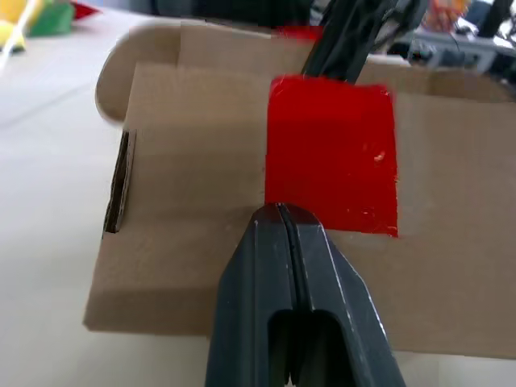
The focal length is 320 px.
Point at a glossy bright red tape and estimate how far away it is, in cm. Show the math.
Position in the image: (330, 161)
Endpoints: (267, 152), (395, 158)
Span in pixels = √((395 − 267)² + (158 − 152)²) = 128 px
Actual span ≈ 4.5 cm
Depth = focal length × actual span ÷ span in pixels = 320 × 4.5 ÷ 128 = 11.2 cm
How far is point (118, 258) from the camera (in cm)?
8.9
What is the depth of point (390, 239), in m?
0.10
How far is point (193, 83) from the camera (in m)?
0.12
